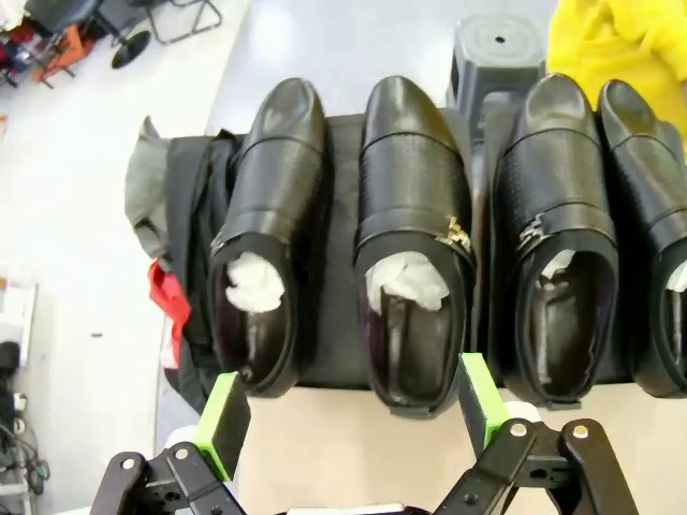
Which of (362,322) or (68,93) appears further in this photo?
(68,93)

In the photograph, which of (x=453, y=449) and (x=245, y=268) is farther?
(x=453, y=449)

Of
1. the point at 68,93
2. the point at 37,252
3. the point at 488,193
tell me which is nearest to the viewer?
the point at 488,193

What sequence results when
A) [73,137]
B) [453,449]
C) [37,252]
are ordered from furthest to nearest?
[73,137] > [37,252] > [453,449]

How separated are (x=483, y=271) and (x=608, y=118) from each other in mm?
174

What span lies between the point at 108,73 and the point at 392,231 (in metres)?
2.866

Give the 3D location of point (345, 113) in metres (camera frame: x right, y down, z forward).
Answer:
(-0.010, -0.637, 1.569)

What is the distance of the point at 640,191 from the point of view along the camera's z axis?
0.755 ft

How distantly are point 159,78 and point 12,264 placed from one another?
1.547 m

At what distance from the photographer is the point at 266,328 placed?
304 millimetres

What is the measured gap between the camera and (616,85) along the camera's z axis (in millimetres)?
261

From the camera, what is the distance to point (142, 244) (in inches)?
32.88

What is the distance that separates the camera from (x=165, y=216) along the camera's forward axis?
75.0 centimetres

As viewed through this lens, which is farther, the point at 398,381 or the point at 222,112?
the point at 222,112

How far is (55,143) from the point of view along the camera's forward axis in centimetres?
208.7

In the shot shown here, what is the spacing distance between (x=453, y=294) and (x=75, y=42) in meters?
3.460

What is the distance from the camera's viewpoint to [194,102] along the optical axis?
1.818 metres

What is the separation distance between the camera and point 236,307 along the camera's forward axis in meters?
0.309

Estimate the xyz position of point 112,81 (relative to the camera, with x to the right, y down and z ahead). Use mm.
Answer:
(-1590, -1236, 2096)

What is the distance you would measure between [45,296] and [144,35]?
1830 millimetres

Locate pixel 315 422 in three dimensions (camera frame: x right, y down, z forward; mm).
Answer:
(-35, 171, 397)

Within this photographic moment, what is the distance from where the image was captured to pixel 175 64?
195.5 cm

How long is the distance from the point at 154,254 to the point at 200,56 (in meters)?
1.629
